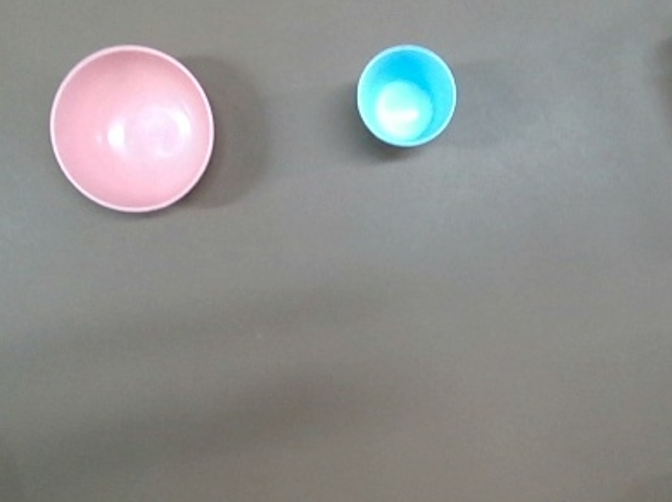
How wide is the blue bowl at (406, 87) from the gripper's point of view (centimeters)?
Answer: 8.0 cm
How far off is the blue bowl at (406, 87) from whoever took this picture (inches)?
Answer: 23.3 in
